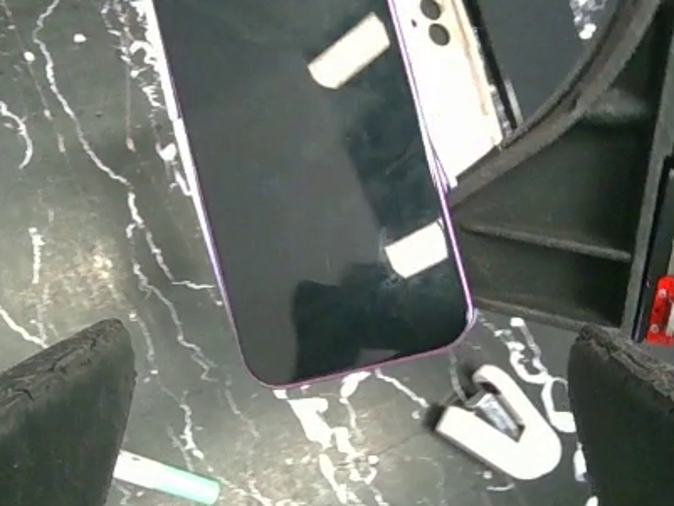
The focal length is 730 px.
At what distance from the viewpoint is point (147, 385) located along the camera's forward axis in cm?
36.6

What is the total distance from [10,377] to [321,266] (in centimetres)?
11.4

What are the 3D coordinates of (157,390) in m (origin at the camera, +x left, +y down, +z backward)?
(0.090, 0.069, -0.367)

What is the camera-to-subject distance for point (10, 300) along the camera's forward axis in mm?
351

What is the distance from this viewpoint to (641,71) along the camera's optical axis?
0.185m

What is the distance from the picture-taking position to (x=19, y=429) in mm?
102

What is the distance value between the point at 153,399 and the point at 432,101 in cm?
23.4

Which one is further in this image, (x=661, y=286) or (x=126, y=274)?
(x=126, y=274)

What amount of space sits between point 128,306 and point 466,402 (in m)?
0.195

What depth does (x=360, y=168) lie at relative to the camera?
210 mm

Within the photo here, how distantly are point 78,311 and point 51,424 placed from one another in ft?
0.861

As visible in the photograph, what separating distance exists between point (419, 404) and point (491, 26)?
244 mm

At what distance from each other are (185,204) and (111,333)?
250mm

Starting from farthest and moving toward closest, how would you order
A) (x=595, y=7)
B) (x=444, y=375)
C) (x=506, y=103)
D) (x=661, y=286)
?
(x=595, y=7) > (x=506, y=103) > (x=444, y=375) > (x=661, y=286)

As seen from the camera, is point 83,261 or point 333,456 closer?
point 83,261

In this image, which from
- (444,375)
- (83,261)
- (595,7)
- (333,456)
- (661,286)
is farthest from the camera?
(595,7)

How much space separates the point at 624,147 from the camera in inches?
7.67

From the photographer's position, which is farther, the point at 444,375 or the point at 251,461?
the point at 444,375

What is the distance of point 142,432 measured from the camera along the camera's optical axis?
1.187 feet

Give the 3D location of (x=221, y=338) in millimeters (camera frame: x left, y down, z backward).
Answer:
(60, 45, -382)

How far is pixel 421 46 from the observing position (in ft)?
1.458

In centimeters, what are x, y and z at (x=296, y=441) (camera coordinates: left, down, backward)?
(2.1, 10.0, -38.7)

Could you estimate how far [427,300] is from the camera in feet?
0.687
